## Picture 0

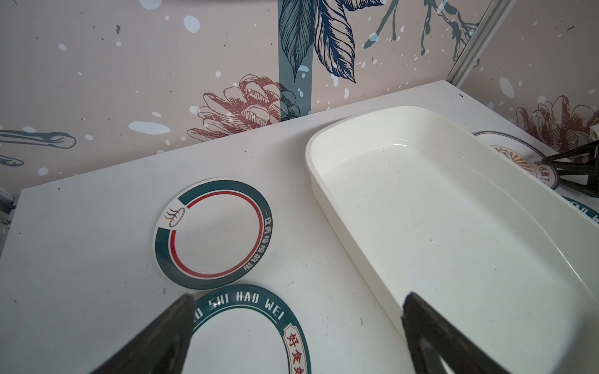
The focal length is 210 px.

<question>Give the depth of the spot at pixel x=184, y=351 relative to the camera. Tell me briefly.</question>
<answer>Its depth is about 8.6 centimetres.</answer>
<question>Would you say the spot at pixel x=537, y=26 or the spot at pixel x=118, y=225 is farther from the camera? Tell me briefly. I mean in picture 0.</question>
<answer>I think the spot at pixel x=537, y=26.</answer>
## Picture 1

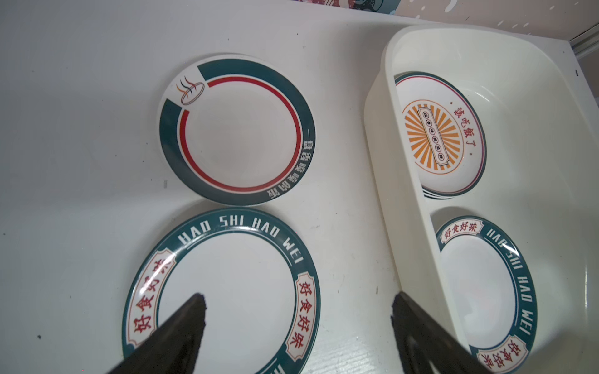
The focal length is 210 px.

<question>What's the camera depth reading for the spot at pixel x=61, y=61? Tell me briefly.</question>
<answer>It's 23.1 centimetres away.</answer>
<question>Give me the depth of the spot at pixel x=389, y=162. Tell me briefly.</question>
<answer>Its depth is about 24.1 centimetres.</answer>
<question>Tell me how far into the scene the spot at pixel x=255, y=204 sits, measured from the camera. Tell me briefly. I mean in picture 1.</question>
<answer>It's 23.5 centimetres away.</answer>
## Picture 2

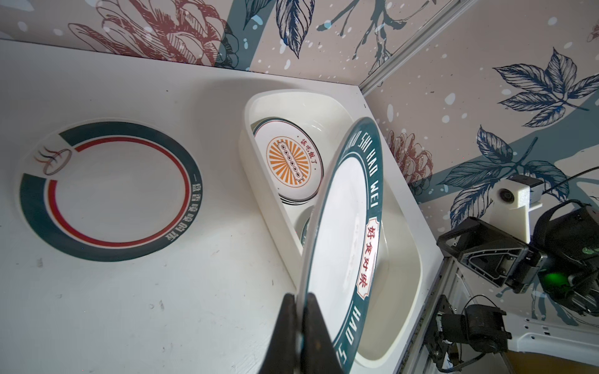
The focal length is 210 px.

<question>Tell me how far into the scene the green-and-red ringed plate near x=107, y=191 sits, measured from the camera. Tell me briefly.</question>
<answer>Somewhere near 26.4 centimetres.</answer>
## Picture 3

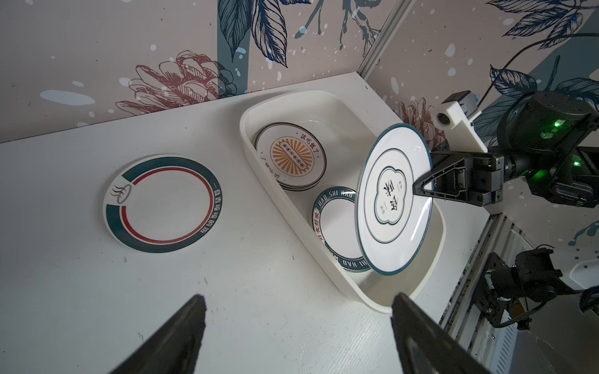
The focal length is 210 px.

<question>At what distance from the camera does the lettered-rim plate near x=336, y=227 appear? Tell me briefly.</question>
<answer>Around 47.1 centimetres.</answer>
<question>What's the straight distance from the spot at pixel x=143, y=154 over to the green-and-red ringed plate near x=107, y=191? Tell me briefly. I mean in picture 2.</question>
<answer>Approximately 6.4 centimetres.</answer>
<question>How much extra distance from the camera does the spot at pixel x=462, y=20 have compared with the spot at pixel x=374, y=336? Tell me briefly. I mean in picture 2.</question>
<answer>by 28.0 centimetres</answer>
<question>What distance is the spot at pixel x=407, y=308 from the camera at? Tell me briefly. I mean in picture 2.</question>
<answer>41.2 centimetres, roughly.</answer>
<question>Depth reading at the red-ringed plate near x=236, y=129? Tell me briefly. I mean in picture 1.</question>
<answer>It's roughly 25.9 centimetres from the lens.</answer>
